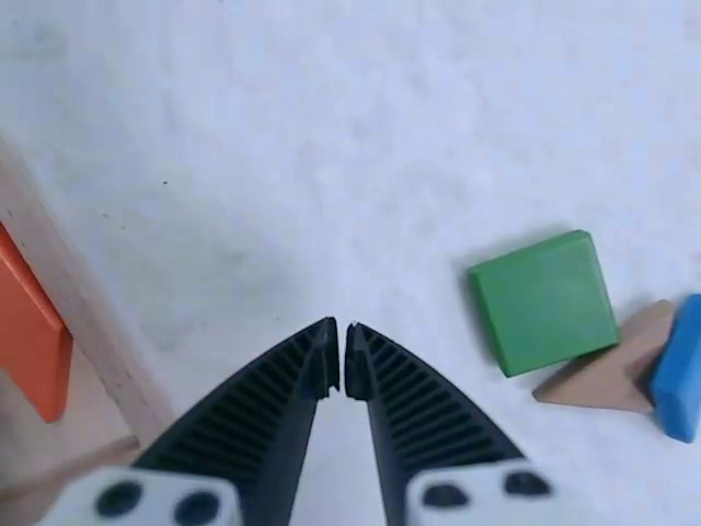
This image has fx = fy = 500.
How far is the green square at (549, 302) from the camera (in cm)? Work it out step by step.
True size ~ 3.7 cm
Opposite edges: (484, 324), (604, 284)
Apparent size = sqrt((604 - 484)**2 + (324 - 284)**2) = 126 px
Distance from the camera = focal length * true size / apparent size = 500 * 3.7 / 126 = 14.7 cm
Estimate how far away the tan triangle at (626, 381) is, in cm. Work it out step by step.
True size ~ 2.5 cm
Opposite edges: (604, 351), (647, 411)
Apparent size = sqrt((647 - 604)**2 + (411 - 351)**2) = 74 px
Distance from the camera = focal length * true size / apparent size = 500 * 2.5 / 74 = 16.9 cm
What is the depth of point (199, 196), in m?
0.16
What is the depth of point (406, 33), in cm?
14.8
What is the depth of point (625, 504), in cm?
17.6
